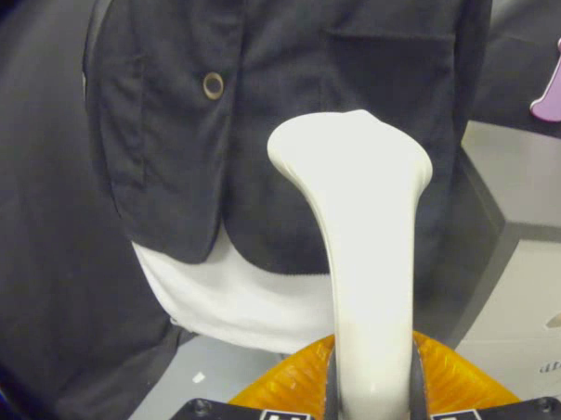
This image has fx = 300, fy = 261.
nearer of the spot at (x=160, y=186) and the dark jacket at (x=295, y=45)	the dark jacket at (x=295, y=45)
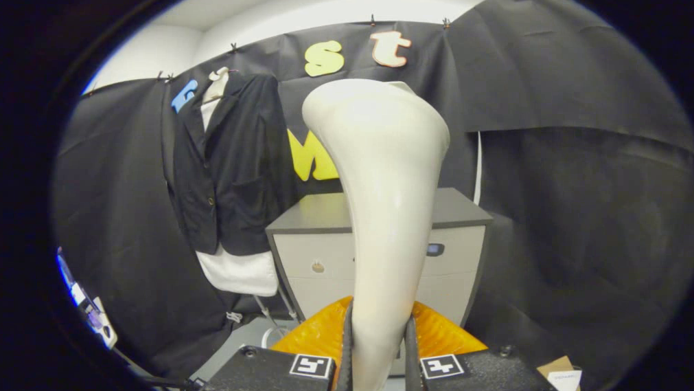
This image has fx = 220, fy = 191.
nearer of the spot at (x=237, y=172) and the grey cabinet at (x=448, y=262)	the grey cabinet at (x=448, y=262)
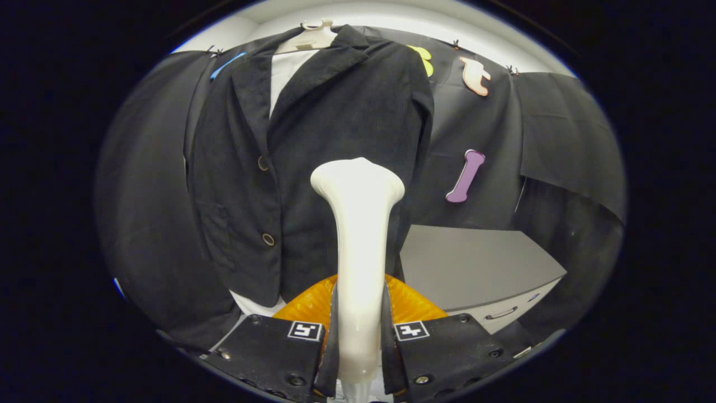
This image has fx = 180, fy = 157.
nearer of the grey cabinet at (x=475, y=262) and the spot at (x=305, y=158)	the spot at (x=305, y=158)
